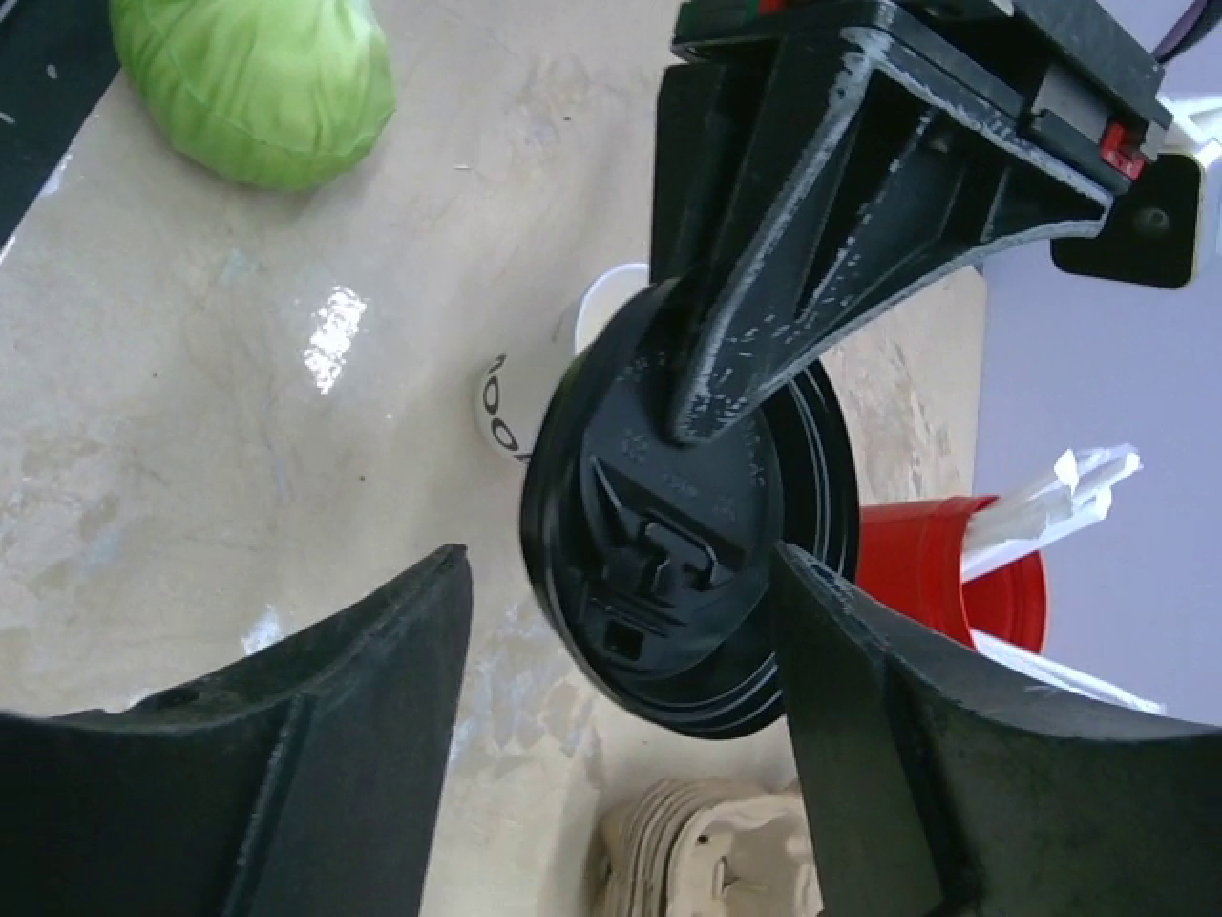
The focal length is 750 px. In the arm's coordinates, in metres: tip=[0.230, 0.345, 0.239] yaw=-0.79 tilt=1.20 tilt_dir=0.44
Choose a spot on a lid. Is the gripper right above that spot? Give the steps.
Lid: pixel (652, 533)
Spot straight below the gripper: (601, 562)
Error right in the picture ≈ 0.012 m
Error up in the picture ≈ 0.006 m
Picture right, in the arm's axes = (cos(yaw), sin(yaw)) = (cos(-0.79), sin(-0.79)) = (0.704, -0.710)
Picture up, in the arm's axes = (-sin(yaw), cos(yaw)) = (0.710, 0.704)
Move = error right × picture right + error up × picture up = 0.012 × (0.704, -0.710) + 0.006 × (0.710, 0.704) = (0.013, -0.004) m
New position = tip + move = (0.230, 0.345) + (0.013, -0.004) = (0.243, 0.341) m
Length of the move = √(0.013² + (-0.004)²) = 0.014 m
Lined up (within 0.02 m)? 0.014 < 0.02, so yes
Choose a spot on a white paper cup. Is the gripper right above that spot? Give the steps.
White paper cup: pixel (520, 383)
Spot straight below the gripper: (601, 562)
Error right in the picture ≈ 0.081 m (as if seen from straight overhead; perspective puts the point's pixel left of the landing spot)
Error up in the picture ≈ 0.094 m
Picture right, in the arm's axes = (cos(yaw), sin(yaw)) = (cos(-0.79), sin(-0.79)) = (0.704, -0.710)
Picture up, in the arm's axes = (-sin(yaw), cos(yaw)) = (0.710, 0.704)
Move = error right × picture right + error up × picture up = 0.081 × (0.704, -0.710) + 0.094 × (0.710, 0.704) = (0.124, 0.009) m
New position = tip + move = (0.230, 0.345) + (0.124, 0.009) = (0.354, 0.354) m
Length of the move = √(0.124² + 0.009²) = 0.124 m
Lined up (within 0.02 m)? 0.124 ≥ 0.02, so no
